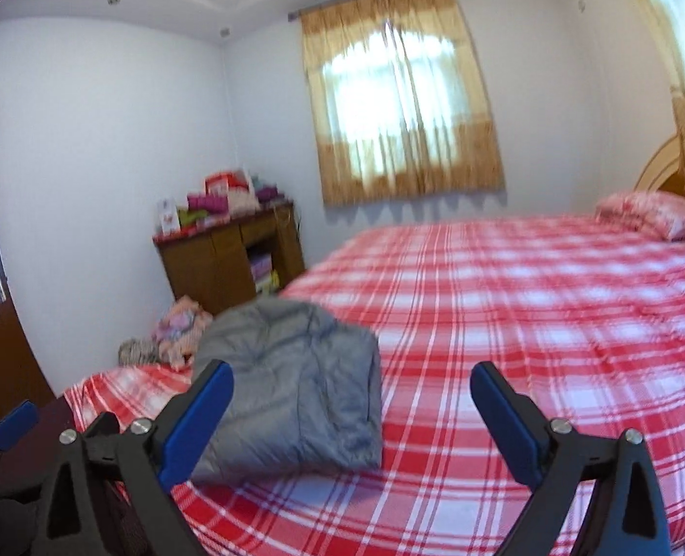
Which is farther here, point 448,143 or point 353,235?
point 353,235

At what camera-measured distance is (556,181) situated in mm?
1870

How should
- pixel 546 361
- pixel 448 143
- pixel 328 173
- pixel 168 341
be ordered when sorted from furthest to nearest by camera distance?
pixel 328 173, pixel 448 143, pixel 168 341, pixel 546 361

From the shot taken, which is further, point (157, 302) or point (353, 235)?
point (353, 235)

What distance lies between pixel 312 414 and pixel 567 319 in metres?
0.507

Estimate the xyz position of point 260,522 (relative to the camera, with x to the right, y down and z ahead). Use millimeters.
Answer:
(-98, 287, 255)

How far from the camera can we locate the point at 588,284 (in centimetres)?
56.2

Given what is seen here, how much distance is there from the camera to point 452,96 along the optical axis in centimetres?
189.9

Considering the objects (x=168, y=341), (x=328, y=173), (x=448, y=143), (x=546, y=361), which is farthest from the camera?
(x=328, y=173)

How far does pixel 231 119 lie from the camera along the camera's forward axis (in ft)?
8.476

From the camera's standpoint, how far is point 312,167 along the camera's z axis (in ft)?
8.337

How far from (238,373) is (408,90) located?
2354mm

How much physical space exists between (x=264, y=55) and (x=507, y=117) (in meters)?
2.281

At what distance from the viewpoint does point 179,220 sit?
1.858 meters

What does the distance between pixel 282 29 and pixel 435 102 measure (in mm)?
1657

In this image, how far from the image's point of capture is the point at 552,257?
78.2 cm

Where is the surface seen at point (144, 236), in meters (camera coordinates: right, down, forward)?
(-1.413, -0.299, 1.793)

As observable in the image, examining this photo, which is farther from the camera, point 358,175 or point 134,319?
point 358,175

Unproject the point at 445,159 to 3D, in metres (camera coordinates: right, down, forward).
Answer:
(0.801, -0.923, 2.113)

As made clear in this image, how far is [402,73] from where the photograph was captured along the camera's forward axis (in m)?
1.938

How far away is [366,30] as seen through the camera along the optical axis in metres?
1.855

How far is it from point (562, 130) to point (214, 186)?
115.35 inches

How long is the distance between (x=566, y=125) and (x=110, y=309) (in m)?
3.580
